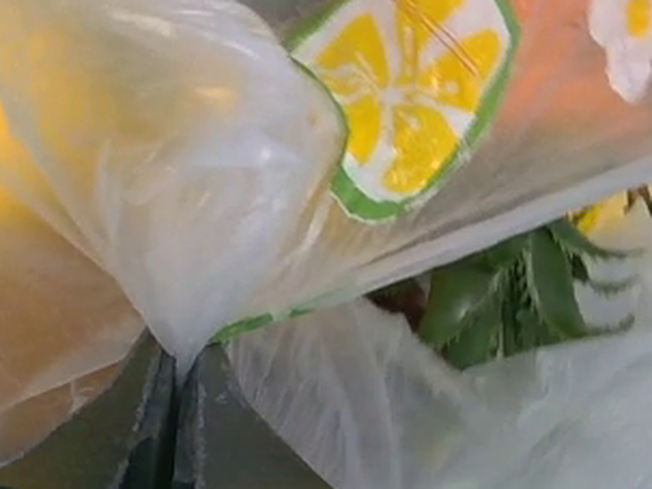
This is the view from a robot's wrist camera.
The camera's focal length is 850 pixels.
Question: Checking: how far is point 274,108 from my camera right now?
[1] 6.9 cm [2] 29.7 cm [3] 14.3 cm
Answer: 3

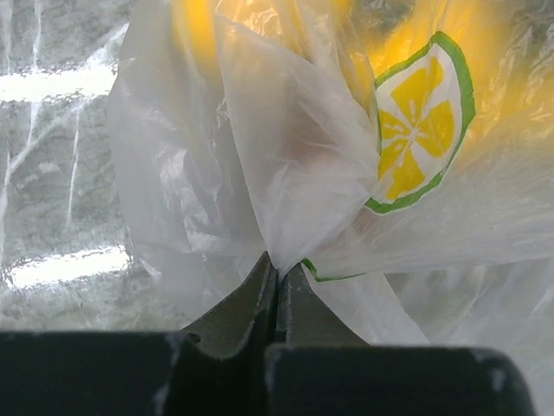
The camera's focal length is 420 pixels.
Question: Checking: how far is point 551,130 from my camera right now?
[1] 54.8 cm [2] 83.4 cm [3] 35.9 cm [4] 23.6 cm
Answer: 4

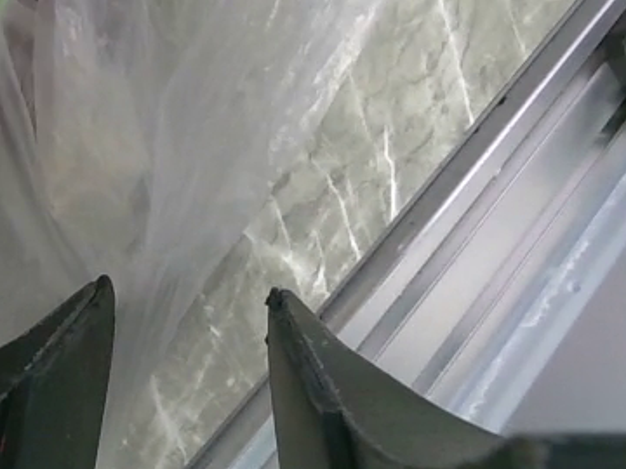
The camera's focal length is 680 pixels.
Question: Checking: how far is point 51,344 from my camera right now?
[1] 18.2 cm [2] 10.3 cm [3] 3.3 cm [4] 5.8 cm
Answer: 2

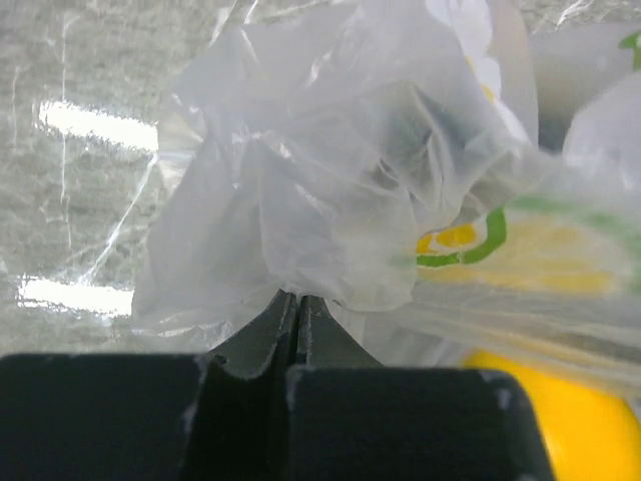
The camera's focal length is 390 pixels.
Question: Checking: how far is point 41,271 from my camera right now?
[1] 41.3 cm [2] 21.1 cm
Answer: 2

